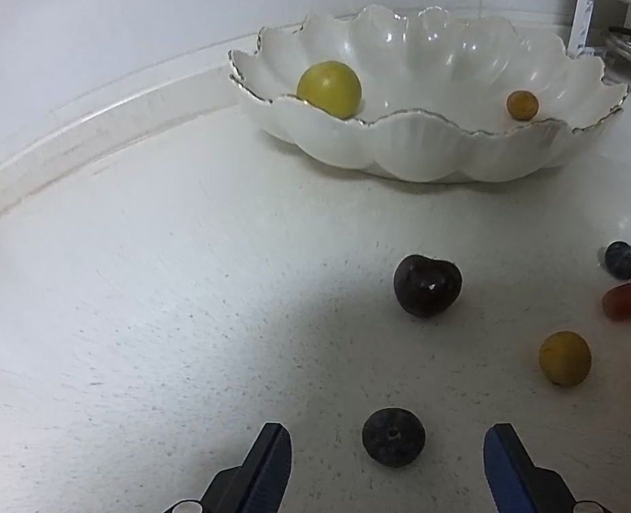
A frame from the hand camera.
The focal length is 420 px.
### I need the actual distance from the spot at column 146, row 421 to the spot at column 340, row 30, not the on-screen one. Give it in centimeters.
36.1

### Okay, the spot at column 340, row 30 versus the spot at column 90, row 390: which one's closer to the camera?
spot at column 90, row 390

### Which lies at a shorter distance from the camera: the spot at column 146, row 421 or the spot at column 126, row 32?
spot at column 146, row 421

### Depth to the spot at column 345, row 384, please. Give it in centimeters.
16.4

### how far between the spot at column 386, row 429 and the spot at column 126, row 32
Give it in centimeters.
37.6

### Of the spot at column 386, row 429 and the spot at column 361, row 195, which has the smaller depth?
spot at column 386, row 429

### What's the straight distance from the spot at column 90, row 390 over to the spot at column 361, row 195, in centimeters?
18.7

